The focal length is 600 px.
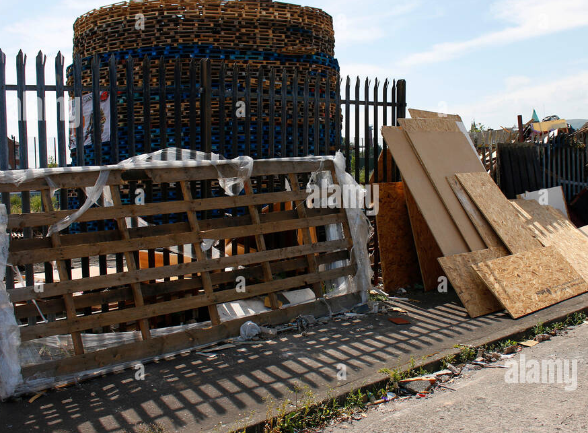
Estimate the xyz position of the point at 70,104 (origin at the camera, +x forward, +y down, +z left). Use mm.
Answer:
(6548, -1168, 2326)

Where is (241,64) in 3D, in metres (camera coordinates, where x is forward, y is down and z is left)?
(10.17, -2.53, 0.87)

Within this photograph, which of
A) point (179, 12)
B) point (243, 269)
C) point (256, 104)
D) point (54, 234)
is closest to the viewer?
point (54, 234)

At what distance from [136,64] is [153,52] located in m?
0.35

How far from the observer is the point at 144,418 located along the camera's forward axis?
4.47 meters

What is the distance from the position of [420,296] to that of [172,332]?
141 inches

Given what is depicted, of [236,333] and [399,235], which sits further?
[399,235]

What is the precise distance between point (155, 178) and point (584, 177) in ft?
35.4

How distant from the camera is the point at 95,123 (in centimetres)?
644

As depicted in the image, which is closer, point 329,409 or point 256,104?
point 329,409

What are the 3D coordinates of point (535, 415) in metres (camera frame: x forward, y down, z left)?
(4.24, 1.45, -1.76)

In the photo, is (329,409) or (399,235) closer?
(329,409)

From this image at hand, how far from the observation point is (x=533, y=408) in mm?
4398

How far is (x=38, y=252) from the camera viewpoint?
552 cm

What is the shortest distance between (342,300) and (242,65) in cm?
466

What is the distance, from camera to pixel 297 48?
10.5 meters

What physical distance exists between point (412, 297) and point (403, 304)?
394 millimetres

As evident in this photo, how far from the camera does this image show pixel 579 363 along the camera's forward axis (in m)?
5.45

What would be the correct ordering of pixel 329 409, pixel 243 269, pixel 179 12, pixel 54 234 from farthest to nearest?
pixel 179 12 > pixel 243 269 > pixel 54 234 > pixel 329 409

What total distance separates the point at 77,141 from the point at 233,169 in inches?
65.0

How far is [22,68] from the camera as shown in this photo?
601 cm

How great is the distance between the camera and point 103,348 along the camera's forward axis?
5.79 m

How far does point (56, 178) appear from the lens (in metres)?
5.62
